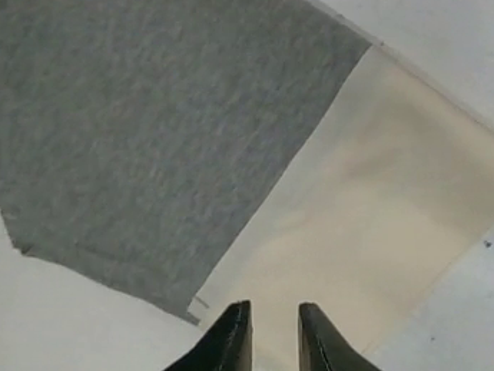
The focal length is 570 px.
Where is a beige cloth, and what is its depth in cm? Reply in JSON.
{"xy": [400, 179], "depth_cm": 21.2}
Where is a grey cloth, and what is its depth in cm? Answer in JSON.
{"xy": [132, 82], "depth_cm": 23.1}
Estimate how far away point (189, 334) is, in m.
0.27
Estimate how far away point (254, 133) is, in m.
0.22
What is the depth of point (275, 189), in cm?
22.9
